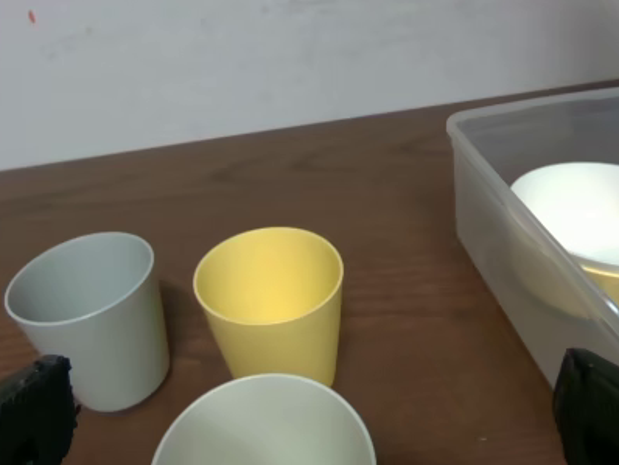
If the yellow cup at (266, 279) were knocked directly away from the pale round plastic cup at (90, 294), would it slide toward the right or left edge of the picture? Right
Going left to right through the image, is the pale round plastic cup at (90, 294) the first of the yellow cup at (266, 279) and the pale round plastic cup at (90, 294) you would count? Yes
